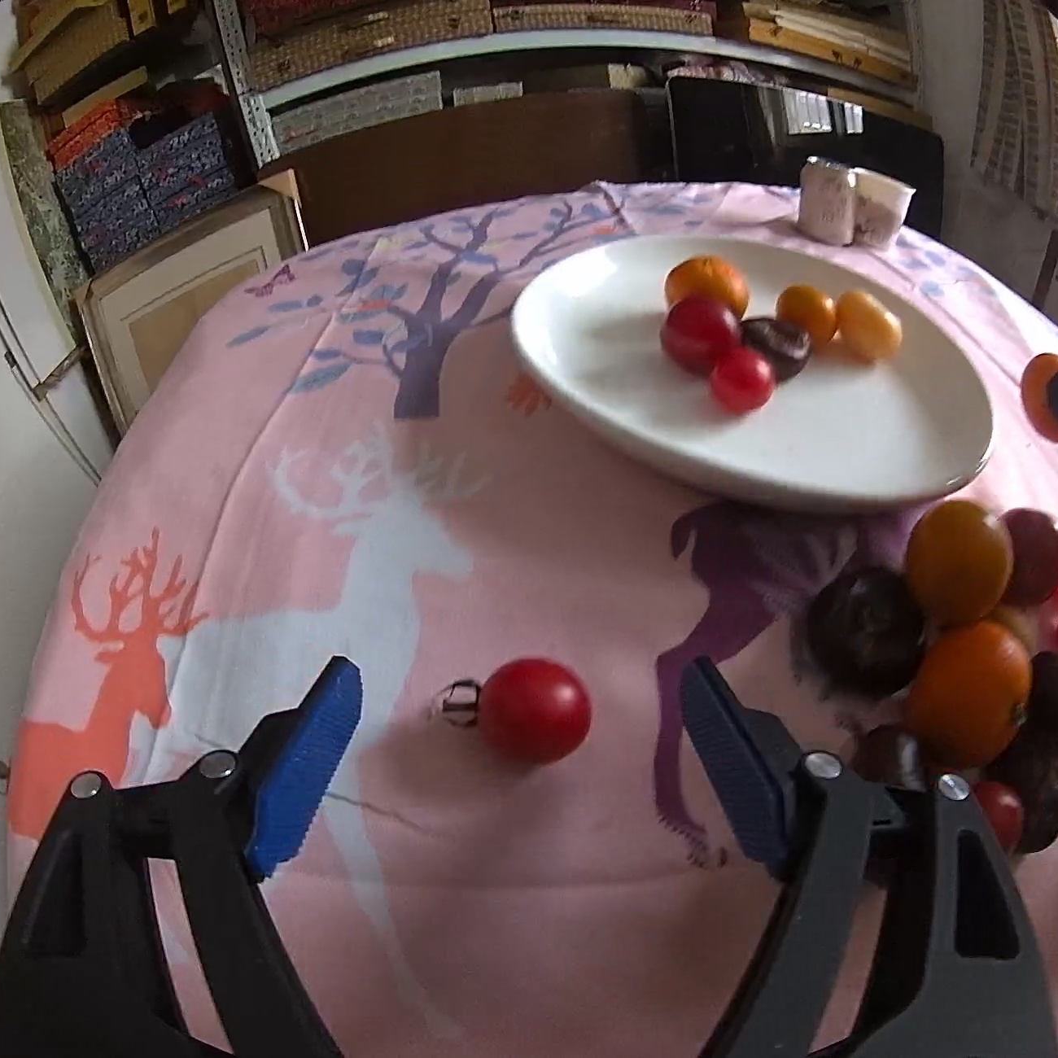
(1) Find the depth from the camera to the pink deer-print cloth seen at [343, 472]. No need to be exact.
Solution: Around 22cm
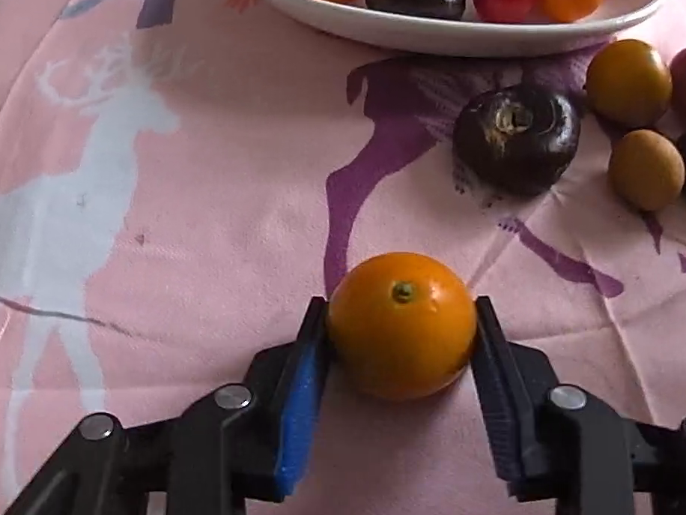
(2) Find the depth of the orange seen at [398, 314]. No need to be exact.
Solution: Around 10cm
